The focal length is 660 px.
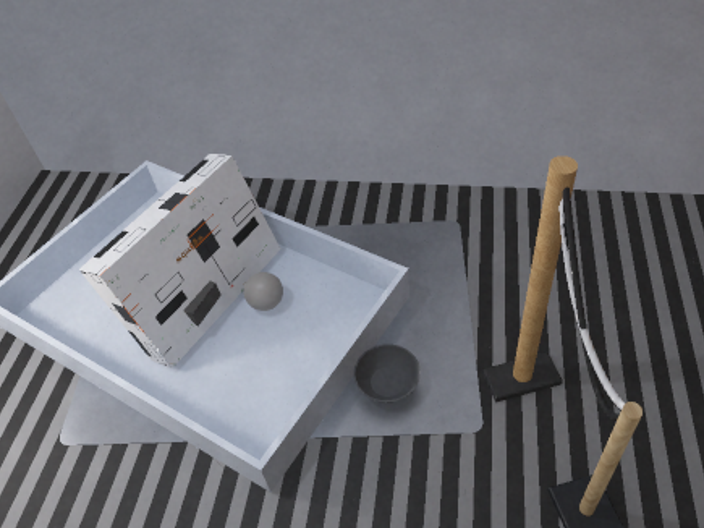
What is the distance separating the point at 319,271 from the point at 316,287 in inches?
1.48

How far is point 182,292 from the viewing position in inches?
42.00

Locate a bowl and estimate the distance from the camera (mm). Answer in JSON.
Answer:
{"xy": [387, 373], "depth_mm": 1049}

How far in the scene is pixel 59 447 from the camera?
1.025m

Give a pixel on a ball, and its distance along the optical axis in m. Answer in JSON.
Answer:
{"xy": [262, 290], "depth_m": 1.108}

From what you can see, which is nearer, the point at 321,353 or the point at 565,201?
the point at 565,201

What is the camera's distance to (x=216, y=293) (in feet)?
3.657

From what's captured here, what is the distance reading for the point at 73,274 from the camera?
1.253 metres

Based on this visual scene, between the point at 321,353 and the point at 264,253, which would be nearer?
the point at 321,353

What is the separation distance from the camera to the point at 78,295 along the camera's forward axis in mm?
1217

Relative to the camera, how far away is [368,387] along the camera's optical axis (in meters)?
1.031

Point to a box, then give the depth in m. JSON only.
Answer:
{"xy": [183, 258], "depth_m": 1.059}

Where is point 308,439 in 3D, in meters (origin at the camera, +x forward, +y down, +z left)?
(0.992, 0.262, 0.065)

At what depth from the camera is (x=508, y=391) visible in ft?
3.274

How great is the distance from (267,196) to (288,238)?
0.551 ft

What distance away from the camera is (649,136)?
7.662ft

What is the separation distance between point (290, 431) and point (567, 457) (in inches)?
15.59

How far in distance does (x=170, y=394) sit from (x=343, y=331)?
0.293 meters

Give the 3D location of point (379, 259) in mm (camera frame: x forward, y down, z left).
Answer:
(1113, -7, -46)

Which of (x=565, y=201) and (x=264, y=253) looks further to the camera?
(x=264, y=253)
